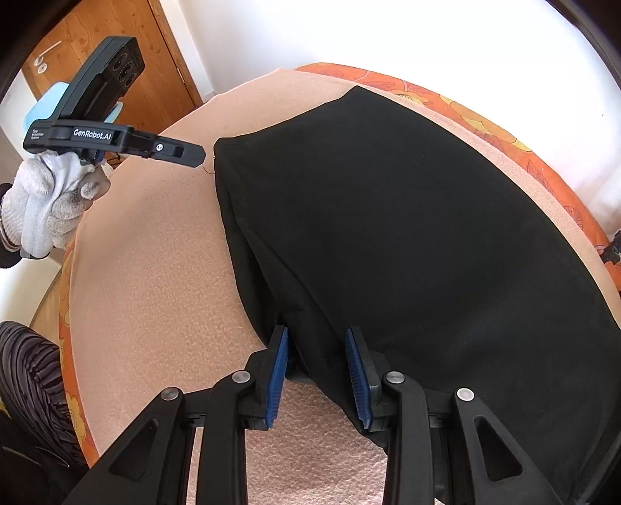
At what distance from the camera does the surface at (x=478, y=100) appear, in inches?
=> Along the camera's viewing axis, the surface at (x=478, y=100) is 8.9 inches out.
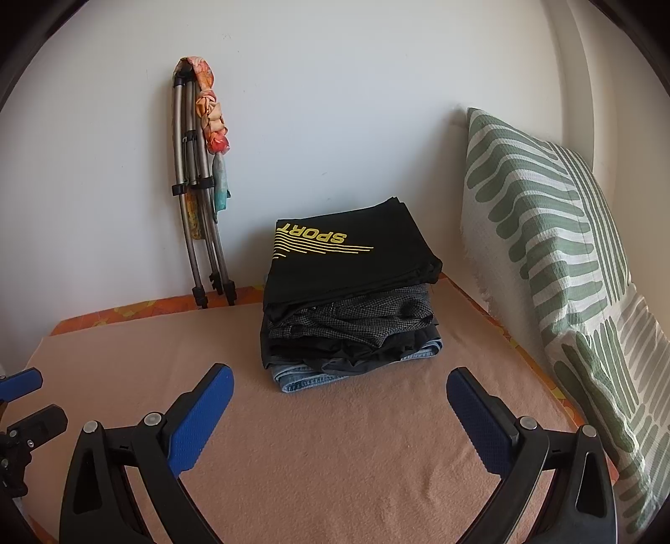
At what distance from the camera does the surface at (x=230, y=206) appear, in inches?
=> Along the camera's viewing axis, the surface at (x=230, y=206) is 18.9 inches out.
